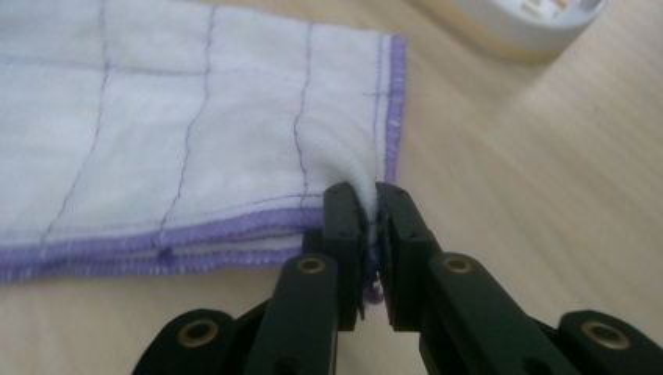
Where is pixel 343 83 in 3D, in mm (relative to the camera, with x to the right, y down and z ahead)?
(5, -44, 144)

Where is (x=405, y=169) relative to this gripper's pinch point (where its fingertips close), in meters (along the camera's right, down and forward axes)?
(0.025, -0.015, 0.041)

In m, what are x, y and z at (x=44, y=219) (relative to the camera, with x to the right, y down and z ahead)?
(-0.091, 0.010, 0.108)

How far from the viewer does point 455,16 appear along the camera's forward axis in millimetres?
175

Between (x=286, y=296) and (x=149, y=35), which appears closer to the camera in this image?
(x=286, y=296)

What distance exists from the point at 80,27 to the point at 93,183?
83 millimetres

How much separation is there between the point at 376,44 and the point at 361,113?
40 millimetres

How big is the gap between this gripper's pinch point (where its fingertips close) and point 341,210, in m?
0.027

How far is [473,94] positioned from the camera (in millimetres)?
169

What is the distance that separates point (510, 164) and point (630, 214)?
5.7cm

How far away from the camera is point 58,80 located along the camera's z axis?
5.50 inches

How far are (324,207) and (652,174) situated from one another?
17.0 cm

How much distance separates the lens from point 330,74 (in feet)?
0.475

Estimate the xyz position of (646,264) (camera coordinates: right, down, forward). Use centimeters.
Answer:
(13.4, 3.3, 14.4)

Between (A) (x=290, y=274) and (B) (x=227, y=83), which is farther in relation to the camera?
(B) (x=227, y=83)

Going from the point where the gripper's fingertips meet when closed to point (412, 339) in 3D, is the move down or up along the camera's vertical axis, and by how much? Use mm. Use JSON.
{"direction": "down", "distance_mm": 52}

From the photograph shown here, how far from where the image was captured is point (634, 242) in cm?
14.7

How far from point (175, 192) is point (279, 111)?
4.5 cm

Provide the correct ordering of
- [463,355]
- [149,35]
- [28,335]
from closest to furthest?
1. [463,355]
2. [28,335]
3. [149,35]

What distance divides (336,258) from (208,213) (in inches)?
1.78

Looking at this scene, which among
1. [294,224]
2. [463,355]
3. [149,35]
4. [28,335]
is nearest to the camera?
[463,355]

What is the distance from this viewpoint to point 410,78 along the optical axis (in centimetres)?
17.1

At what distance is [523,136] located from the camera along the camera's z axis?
0.533 ft

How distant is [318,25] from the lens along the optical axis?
0.155m

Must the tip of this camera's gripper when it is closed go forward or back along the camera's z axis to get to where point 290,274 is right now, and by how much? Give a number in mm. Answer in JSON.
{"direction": "back", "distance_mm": 46}

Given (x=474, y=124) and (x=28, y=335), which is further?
(x=474, y=124)

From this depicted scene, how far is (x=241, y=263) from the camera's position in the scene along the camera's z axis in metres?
0.104
